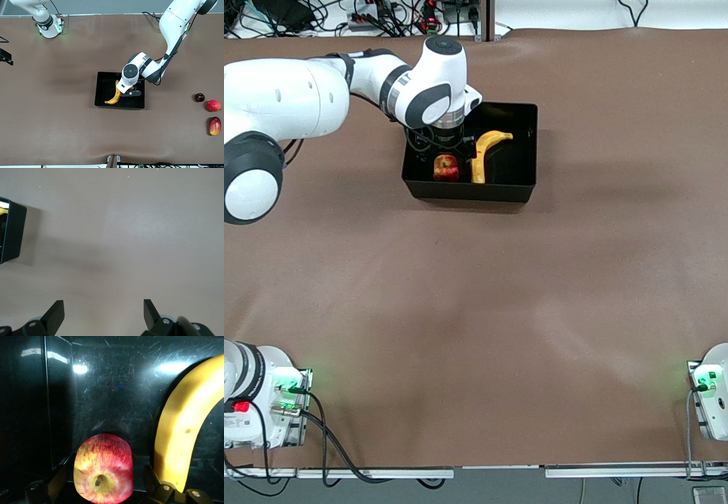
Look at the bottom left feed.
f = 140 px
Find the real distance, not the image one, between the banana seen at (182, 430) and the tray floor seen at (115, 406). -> 3.2 inches
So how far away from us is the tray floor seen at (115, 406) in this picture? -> 6.8 inches
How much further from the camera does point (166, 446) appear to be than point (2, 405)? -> 0.9 inches
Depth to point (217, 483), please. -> 7.5 inches
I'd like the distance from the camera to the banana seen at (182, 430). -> 5.3 inches
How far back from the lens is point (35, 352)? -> 5.9 inches
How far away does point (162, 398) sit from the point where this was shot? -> 6.5 inches
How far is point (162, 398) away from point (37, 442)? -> 6.5 inches
